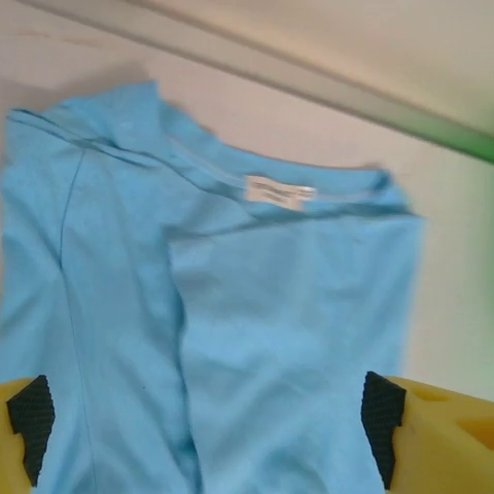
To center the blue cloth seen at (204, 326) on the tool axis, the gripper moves 1 millimetre right and 73 millimetres down.
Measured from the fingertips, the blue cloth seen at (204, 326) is 145 millimetres away.
